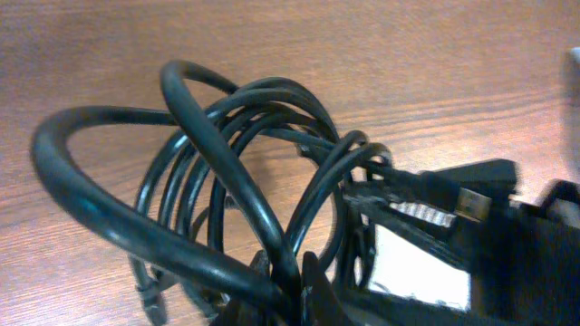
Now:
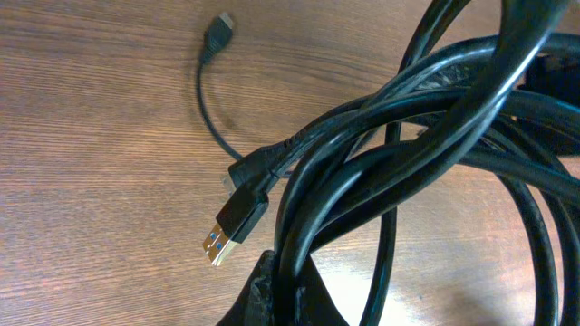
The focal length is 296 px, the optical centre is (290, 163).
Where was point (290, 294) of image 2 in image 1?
on the gripper
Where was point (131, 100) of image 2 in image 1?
[92, 247]
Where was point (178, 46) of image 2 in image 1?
[124, 177]
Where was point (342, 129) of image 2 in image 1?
moved
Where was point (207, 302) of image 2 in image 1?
out of view
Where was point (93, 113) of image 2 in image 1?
[61, 271]
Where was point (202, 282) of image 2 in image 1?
out of view
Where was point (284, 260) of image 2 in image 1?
on the gripper
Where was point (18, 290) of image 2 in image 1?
out of view
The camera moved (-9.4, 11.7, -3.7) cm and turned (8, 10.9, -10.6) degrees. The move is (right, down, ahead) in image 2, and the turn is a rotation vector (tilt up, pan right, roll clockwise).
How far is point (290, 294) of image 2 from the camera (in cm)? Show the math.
Same point in image 1: it moves with the camera, so can't triangulate
Depth ≈ 6.9 cm
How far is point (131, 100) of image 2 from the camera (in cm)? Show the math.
Same point in image 1: (92, 247)
Lens distortion: small
With the camera's turn undone = (92, 247) rotated by (-8, -10.9, 10.6) degrees = (-36, 260)
Disparity in x = -36 - 131 = -167 px
Pixels from centre = -36 - 290 = -326 px
Depth = (focal length × move right - pixels from centre × move ahead) / disparity = (296 × (-9.4) - (-326) × (-3.7)) / (-167) = (-2782.4 - 1206.2) / (-167) = -3988.6 / (-167) = 23.9 cm
